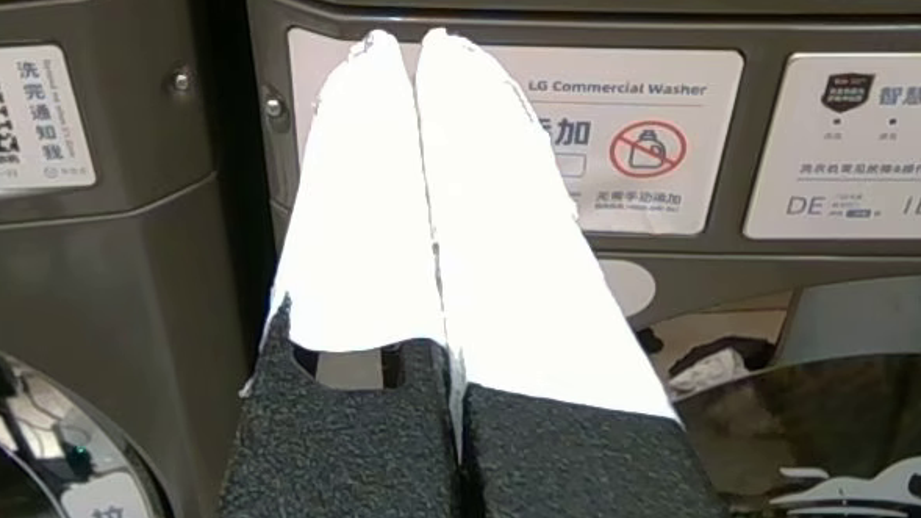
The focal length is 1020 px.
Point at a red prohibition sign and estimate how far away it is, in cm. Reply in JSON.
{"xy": [646, 157], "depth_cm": 46.9}
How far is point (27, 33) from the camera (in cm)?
46.9
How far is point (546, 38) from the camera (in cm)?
43.3
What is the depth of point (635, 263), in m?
0.513
